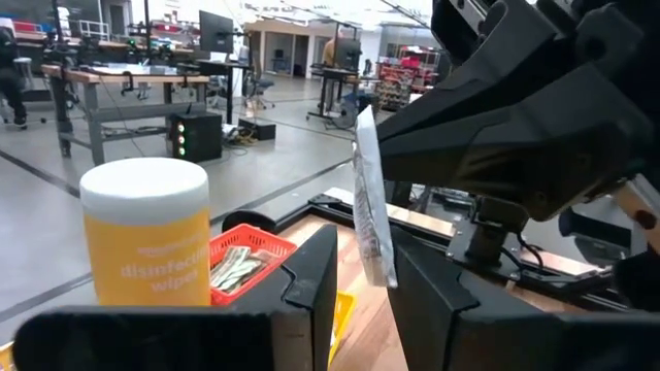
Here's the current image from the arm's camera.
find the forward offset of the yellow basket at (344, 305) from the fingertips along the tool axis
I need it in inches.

9.9

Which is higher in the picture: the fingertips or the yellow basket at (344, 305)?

the fingertips

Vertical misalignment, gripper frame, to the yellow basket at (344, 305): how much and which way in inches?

9.0 down

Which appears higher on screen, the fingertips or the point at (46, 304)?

the fingertips

